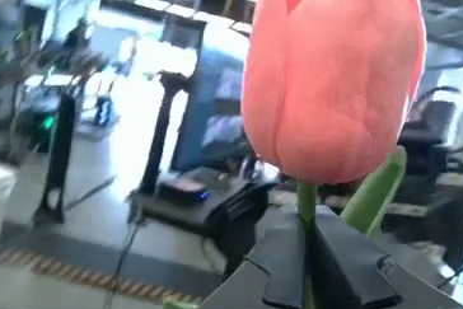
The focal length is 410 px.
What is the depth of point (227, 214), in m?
0.661
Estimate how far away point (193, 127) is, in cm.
117.7
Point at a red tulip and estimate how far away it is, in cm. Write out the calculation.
Pixel: (336, 55)
Edges: (248, 53), (417, 82)
Size in pixels = sqrt((417 - 248)**2 + (82 - 53)**2) = 171 px
Actual size ~ 3.9 cm
Distance = focal length * actual size / size in pixels = 410 * 3.9 / 171 = 9.4 cm
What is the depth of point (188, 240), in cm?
331.9
